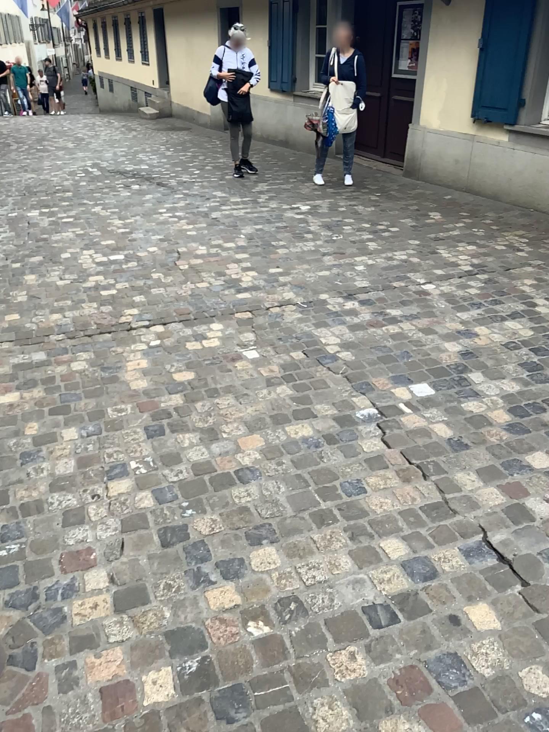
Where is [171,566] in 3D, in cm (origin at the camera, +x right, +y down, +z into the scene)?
(-31, 63, 186)

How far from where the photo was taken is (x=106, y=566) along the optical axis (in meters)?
1.85

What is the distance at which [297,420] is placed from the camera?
2568 millimetres

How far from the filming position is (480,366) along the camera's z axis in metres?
2.98

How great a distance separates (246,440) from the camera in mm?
2438

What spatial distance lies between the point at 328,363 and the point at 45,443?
135 cm

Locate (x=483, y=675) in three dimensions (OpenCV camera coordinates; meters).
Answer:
(0.53, 0.80, 1.54)

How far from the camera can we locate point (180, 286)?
3961 millimetres

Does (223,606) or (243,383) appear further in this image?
(243,383)

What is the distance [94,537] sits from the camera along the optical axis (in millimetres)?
1957

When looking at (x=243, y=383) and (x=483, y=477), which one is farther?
(x=243, y=383)

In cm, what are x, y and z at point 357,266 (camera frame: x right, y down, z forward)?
(60, -65, 432)

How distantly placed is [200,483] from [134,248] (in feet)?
9.60

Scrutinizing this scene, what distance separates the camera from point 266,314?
352 cm

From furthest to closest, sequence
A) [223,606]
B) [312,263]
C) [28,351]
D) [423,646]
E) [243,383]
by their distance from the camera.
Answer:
[312,263] > [28,351] > [243,383] > [223,606] > [423,646]

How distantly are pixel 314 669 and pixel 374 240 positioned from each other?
12.6 ft

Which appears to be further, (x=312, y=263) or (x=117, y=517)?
(x=312, y=263)

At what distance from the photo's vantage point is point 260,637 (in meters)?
1.64

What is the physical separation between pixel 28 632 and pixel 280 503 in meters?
0.86

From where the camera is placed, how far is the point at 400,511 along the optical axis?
2084mm

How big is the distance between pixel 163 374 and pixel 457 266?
2.44 meters

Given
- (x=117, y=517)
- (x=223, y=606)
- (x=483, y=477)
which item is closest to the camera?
(x=223, y=606)

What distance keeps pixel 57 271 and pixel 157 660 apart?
3255 millimetres
